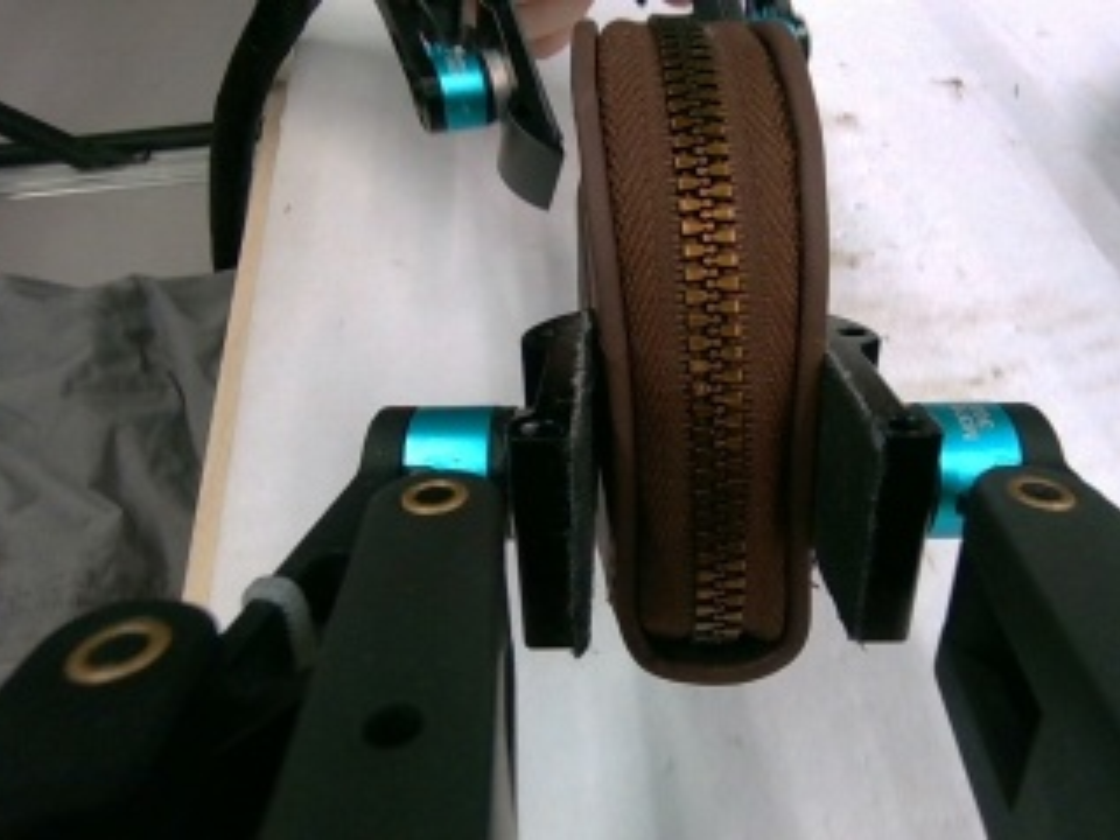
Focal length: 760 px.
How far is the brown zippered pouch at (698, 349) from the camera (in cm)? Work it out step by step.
Actual size ≈ 2.7 cm
Endpoints: (603, 353), (819, 344)
Apparent size = √((819 - 603)² + (353 - 344)²) = 216 px
Depth = focal length × actual size / apparent size = 760 × 2.7 / 216 = 9.5 cm
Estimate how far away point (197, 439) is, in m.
0.31
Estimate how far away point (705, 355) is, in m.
0.09
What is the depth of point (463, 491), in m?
0.07
